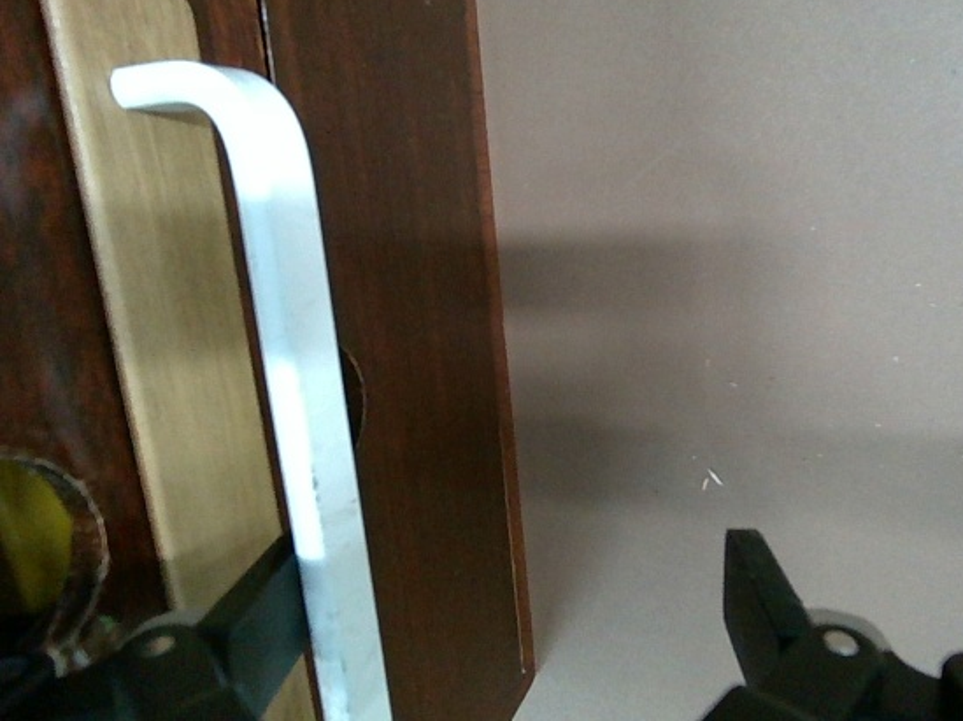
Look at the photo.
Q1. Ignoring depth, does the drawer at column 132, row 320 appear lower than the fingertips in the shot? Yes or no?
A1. No

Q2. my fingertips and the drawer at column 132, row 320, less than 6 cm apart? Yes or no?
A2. No

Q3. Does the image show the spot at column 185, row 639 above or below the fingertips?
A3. Below

